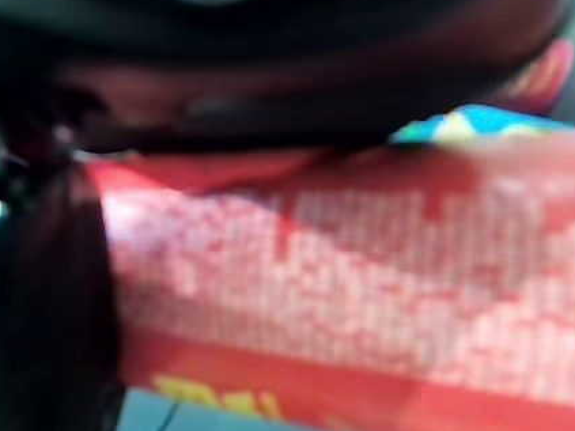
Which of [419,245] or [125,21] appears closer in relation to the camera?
[125,21]

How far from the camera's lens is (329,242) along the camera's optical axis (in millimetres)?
71

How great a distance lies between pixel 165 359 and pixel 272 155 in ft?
0.144

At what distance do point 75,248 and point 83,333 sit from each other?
0.61 inches

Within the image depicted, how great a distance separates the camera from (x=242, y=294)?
7.1 cm

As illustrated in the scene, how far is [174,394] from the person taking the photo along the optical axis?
0.258 ft

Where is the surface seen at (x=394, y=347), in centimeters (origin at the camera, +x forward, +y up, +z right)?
(6.7, -2.1, 1.7)

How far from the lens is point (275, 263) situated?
0.233 feet

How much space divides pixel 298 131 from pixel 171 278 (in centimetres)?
3.5

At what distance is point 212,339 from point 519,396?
5.0 cm

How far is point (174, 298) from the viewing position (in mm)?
73

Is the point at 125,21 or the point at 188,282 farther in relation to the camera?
the point at 188,282

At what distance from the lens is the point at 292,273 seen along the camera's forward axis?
0.231 ft

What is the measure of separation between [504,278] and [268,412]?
0.152ft

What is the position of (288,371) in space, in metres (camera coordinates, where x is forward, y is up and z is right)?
(0.071, -0.028, 0.000)

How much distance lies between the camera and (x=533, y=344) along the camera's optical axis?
63mm

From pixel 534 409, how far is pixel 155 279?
65 mm

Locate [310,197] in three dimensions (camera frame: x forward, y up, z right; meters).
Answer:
(0.073, 0.003, 0.004)

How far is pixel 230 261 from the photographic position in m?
0.072

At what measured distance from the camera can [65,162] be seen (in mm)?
61
